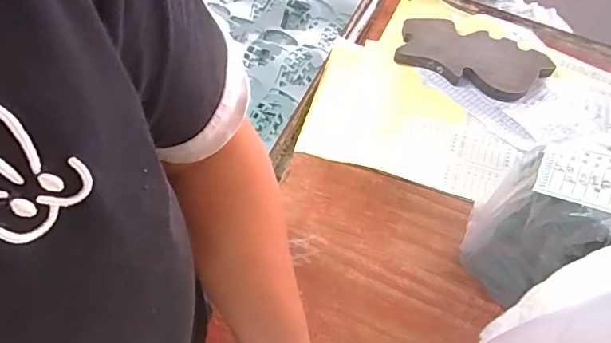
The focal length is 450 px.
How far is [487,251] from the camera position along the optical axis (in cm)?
48.3

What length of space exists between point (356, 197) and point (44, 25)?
0.476m

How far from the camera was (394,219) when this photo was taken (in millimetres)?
561

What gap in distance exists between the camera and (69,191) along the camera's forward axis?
0.445 feet

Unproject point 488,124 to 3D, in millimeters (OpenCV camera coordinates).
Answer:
(243, -62, 599)

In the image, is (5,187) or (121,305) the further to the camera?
(121,305)

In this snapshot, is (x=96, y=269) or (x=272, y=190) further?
(x=272, y=190)

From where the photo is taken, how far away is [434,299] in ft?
1.693

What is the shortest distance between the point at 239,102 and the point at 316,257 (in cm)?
30.3

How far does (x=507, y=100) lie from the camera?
2.027 feet

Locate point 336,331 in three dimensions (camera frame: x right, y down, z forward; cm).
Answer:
(3.4, 17.8, 50.1)

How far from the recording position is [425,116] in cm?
61.2

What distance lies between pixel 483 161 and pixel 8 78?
1.832 feet

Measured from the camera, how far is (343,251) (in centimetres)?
54.3

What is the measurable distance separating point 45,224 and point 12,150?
2.5cm

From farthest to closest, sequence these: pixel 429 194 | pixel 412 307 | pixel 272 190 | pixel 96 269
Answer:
pixel 429 194
pixel 412 307
pixel 272 190
pixel 96 269

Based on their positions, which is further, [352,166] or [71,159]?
[352,166]

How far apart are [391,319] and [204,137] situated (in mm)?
341

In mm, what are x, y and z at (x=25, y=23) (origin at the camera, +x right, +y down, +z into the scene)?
(-74, -39, 120)

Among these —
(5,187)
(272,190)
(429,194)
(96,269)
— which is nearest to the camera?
(5,187)

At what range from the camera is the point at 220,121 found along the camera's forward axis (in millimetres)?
272

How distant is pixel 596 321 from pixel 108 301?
0.590 feet

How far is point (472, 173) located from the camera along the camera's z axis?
1.889 ft
